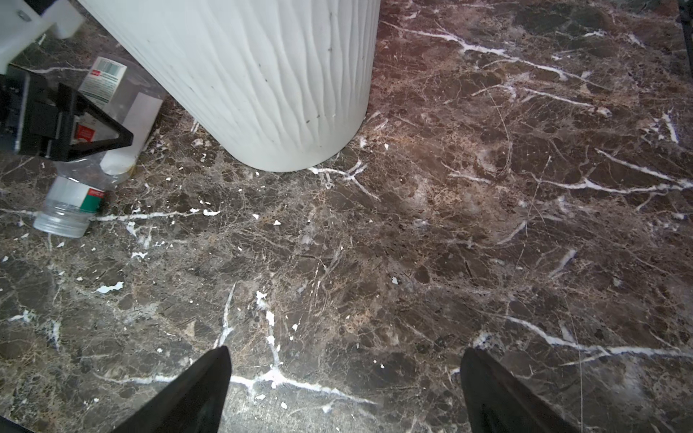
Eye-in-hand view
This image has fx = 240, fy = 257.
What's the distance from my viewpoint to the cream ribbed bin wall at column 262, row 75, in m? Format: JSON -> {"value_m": 0.170}
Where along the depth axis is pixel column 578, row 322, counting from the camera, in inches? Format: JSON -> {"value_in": 9.4}
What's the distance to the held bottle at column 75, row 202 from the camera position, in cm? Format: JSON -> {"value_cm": 28.1}
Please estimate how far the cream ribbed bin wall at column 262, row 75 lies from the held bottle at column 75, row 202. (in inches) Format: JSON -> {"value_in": 11.3}
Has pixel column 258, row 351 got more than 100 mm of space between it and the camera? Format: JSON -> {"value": true}
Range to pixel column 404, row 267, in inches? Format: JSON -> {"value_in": 10.4}
